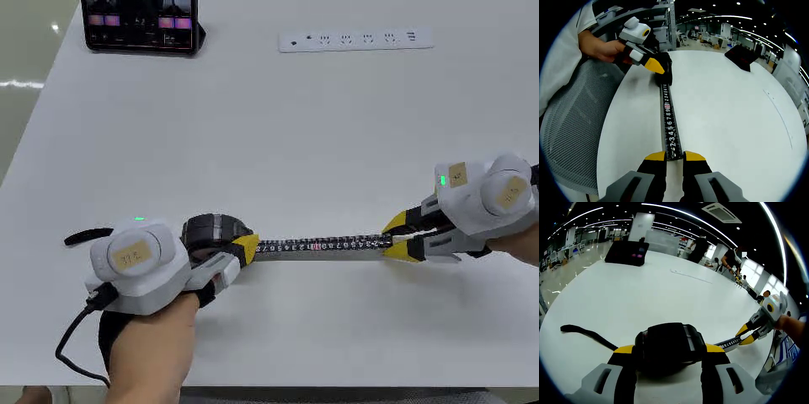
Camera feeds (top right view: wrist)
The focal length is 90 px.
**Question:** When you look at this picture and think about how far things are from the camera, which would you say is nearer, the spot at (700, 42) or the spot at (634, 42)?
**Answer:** spot at (634, 42)

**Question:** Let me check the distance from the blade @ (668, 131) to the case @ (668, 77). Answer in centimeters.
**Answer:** 14.0

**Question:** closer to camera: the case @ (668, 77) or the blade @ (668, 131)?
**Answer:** blade

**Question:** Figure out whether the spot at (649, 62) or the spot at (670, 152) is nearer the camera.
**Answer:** spot at (670, 152)

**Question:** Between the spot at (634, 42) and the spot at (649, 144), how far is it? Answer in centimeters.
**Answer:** 27.3

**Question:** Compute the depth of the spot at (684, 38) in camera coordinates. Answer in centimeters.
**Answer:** 347.3

